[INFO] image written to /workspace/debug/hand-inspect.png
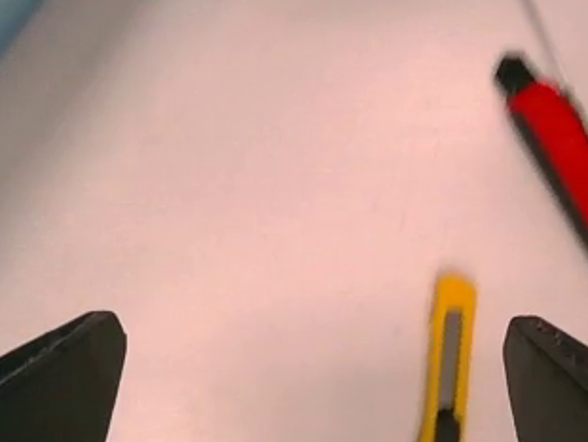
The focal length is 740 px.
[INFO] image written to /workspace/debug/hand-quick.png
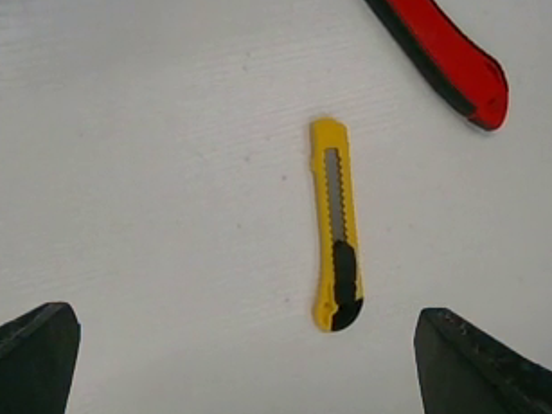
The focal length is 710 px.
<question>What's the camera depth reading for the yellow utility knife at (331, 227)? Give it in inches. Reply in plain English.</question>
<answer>The yellow utility knife at (331, 227) appears at a camera distance of 16.6 inches.</answer>
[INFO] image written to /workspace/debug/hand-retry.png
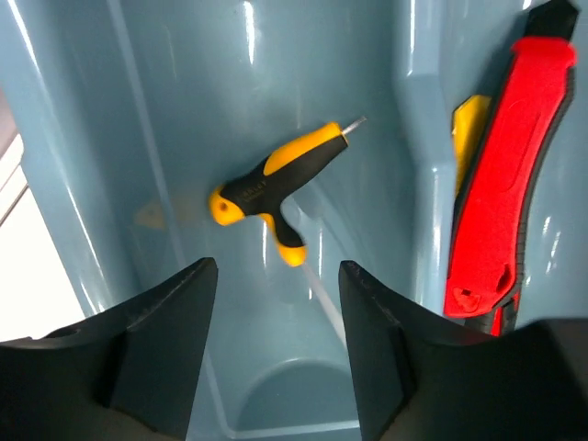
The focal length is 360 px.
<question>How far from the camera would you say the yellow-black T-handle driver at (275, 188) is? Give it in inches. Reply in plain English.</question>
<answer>The yellow-black T-handle driver at (275, 188) has a depth from the camera of 6.9 inches.</answer>
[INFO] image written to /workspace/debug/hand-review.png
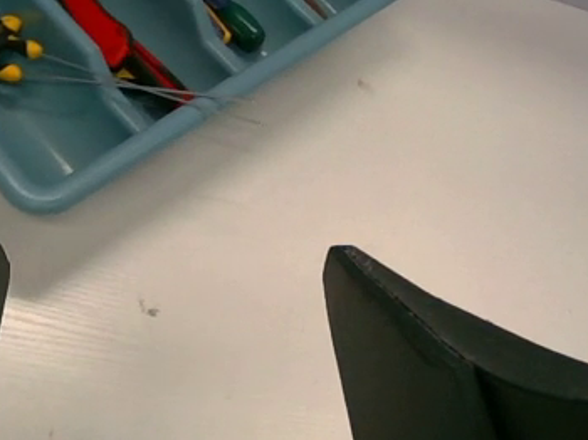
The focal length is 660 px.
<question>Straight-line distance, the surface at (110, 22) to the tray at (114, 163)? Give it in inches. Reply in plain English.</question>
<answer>Between the surface at (110, 22) and the tray at (114, 163), the distance is 6.9 inches.</answer>
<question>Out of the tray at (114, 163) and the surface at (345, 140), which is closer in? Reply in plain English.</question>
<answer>Between the tray at (114, 163) and the surface at (345, 140), the one that comes first in depth is the tray at (114, 163).</answer>
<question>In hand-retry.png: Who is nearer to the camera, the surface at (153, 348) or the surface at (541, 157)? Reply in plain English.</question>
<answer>Of the surface at (153, 348) and the surface at (541, 157), the camera is closer to the surface at (153, 348).</answer>
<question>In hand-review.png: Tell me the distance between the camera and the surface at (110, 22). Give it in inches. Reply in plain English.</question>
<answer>The surface at (110, 22) has a depth from the camera of 21.9 inches.</answer>
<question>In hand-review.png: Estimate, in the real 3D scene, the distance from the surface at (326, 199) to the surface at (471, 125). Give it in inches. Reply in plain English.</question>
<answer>Taking depth into account, the surface at (326, 199) and the surface at (471, 125) are 8.7 inches apart.</answer>
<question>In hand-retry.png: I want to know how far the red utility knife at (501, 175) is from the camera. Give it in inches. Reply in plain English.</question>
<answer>From the look of it, the red utility knife at (501, 175) is 6.7 inches from the camera.</answer>
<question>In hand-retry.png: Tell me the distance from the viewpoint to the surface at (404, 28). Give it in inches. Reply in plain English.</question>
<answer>The distance between the lens and the surface at (404, 28) is 5.1 inches.</answer>
